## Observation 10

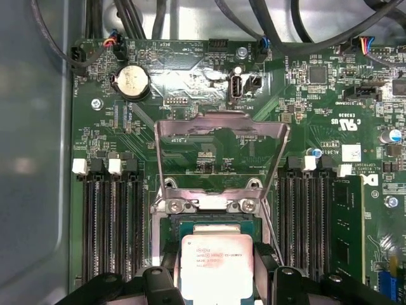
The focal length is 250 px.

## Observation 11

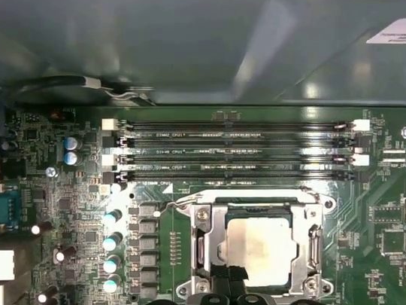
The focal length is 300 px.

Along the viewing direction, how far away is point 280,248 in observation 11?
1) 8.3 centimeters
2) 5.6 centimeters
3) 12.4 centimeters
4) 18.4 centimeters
4
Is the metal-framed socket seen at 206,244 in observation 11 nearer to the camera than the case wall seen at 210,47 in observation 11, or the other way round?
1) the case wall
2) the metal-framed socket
1
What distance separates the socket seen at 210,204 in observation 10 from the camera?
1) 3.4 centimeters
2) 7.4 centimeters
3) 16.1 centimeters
3
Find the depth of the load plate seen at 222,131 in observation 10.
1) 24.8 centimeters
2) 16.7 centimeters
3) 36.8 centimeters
2
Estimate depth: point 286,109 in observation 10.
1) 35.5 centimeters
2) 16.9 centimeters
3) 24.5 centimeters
2
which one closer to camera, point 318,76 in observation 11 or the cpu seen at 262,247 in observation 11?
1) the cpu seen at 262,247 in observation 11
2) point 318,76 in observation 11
2
